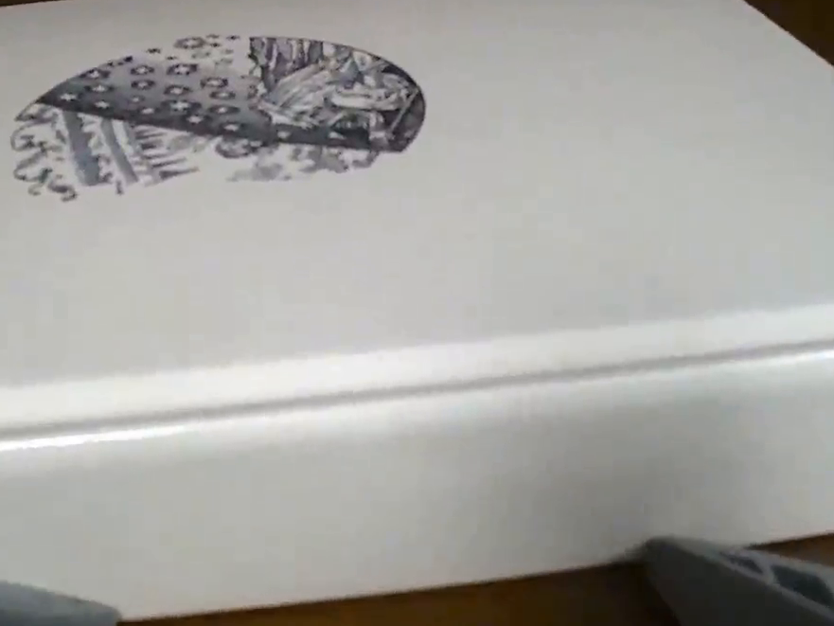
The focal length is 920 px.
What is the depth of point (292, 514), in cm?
10.3
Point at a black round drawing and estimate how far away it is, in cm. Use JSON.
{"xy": [291, 104], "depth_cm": 15.3}
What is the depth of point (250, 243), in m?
0.116
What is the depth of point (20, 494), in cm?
9.7
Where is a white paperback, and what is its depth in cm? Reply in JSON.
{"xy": [316, 287], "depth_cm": 10.8}
